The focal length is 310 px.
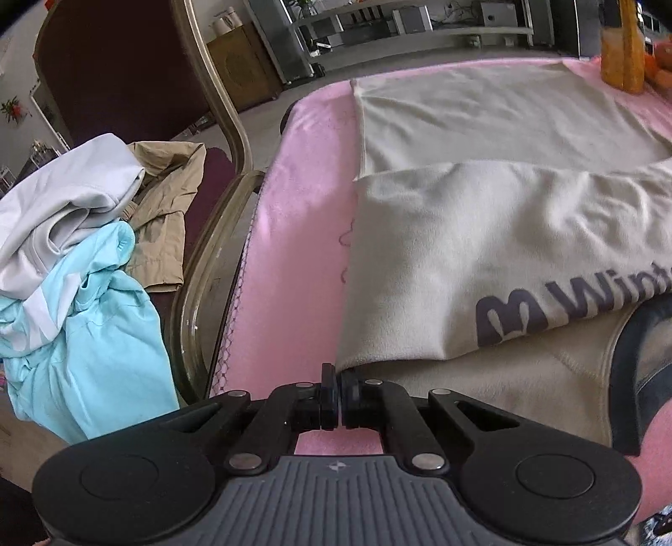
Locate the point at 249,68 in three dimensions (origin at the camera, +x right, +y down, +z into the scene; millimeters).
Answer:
(-607, -1535, 1632)

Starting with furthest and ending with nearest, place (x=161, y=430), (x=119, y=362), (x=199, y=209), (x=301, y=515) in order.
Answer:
(x=199, y=209)
(x=119, y=362)
(x=161, y=430)
(x=301, y=515)

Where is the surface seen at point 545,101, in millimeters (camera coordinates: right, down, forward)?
(262, -249, 275)

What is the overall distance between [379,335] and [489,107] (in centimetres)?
32.1

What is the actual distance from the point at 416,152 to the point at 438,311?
0.613 ft

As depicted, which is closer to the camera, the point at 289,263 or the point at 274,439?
the point at 274,439

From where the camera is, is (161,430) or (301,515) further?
(161,430)

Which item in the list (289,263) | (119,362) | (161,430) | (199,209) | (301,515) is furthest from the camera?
(199,209)

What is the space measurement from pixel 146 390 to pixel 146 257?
4.09 inches

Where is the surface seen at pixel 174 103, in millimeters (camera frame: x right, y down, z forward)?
(-235, -277, 340)

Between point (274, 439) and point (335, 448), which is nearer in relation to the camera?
point (274, 439)

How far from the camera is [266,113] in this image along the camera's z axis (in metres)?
1.721

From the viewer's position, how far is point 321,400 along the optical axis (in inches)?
3.99

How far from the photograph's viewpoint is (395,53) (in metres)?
1.693

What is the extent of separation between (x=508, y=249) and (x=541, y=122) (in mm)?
222

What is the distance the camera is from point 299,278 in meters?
0.224

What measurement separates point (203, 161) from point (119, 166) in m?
0.115

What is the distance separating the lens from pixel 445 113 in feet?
1.003

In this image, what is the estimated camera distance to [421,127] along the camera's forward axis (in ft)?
0.982

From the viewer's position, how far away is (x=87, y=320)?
17.6 centimetres

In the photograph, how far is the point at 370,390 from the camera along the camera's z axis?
4.17 inches

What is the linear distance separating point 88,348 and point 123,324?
33mm

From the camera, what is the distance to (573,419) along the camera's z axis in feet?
0.370
